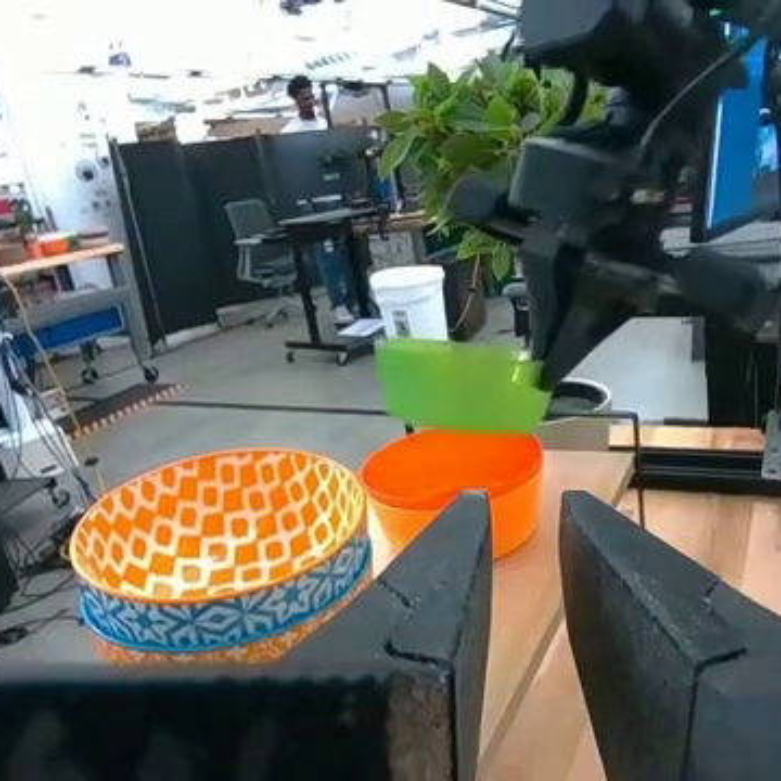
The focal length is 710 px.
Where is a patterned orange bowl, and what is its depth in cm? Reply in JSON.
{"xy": [222, 543], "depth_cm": 34.1}
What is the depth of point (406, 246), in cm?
516.0
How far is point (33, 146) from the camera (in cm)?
467.9
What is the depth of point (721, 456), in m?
0.80
